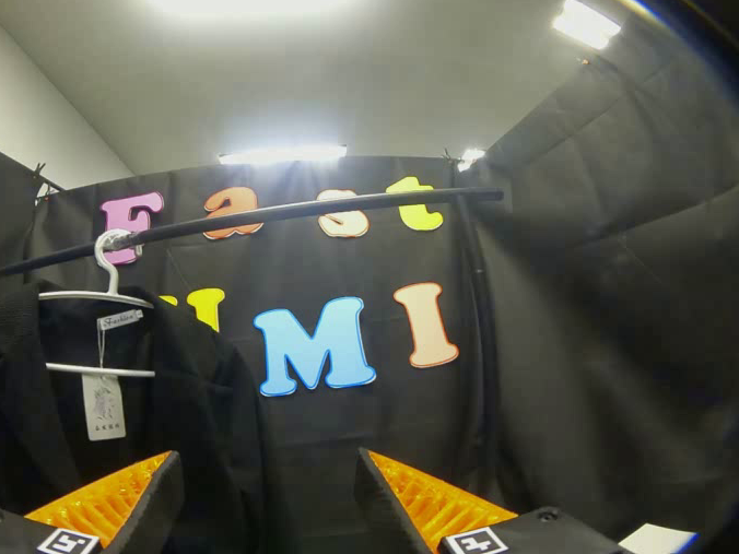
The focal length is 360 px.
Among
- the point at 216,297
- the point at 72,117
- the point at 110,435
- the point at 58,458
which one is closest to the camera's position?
the point at 58,458

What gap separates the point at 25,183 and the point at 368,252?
4.915 ft

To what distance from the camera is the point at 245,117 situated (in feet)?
7.985

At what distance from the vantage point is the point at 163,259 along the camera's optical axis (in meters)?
1.077

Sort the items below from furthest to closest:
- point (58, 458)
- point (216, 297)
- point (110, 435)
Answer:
point (216, 297), point (110, 435), point (58, 458)

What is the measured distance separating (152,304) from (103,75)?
101.72 inches

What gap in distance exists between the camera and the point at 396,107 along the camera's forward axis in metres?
2.563

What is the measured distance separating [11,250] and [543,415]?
187.1cm

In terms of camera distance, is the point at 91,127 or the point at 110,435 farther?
the point at 91,127

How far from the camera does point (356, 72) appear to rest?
216.3 cm

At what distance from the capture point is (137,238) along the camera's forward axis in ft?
1.142

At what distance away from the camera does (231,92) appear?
7.049 ft

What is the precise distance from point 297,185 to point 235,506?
4.242 ft

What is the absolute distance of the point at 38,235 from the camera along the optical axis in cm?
91.4

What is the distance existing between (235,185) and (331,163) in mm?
423

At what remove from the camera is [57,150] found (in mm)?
1650

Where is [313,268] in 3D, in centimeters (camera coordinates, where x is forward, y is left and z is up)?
(116.4, 18.7, 3.4)

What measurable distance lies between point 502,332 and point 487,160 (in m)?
0.698

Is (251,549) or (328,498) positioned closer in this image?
(251,549)

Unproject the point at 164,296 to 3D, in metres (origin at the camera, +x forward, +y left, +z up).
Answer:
(1.009, 0.668, -0.065)

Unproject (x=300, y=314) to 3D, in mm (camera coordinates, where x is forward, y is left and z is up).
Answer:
(1075, 215, -132)

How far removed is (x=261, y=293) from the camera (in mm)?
1090

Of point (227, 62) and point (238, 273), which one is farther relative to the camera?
point (227, 62)
